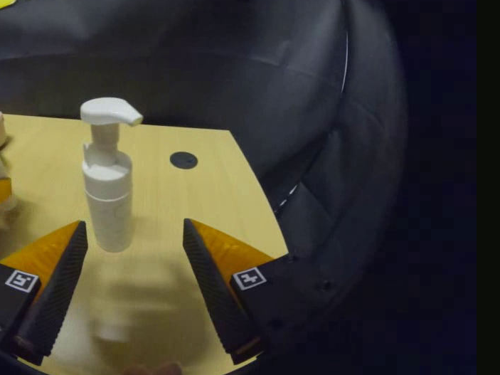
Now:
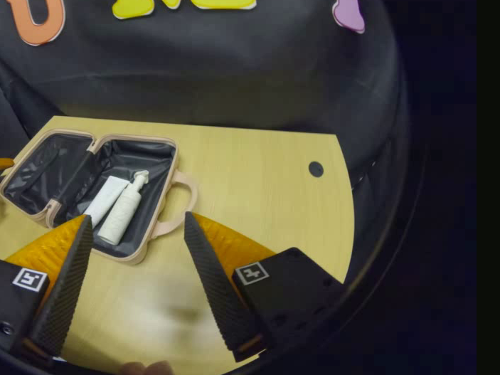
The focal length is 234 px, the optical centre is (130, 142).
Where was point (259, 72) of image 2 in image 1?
[91, 53]
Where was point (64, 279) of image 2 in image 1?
on the gripper
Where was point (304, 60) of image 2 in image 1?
[138, 36]
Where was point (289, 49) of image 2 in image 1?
[121, 25]
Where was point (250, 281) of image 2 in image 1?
on the gripper
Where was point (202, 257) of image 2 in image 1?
on the gripper
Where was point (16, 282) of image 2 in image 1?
on the gripper
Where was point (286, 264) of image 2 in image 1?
on the gripper
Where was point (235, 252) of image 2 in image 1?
on the gripper
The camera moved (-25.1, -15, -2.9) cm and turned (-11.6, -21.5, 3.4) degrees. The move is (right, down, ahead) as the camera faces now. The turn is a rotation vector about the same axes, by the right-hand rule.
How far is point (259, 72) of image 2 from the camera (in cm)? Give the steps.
In image 1: (91, 53)
Lens distortion: too large to triangulate
Estimated depth ≈ 51.0 cm
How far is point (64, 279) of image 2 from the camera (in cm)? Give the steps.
In image 1: it moves with the camera, so can't triangulate
Estimated depth ≈ 8.2 cm
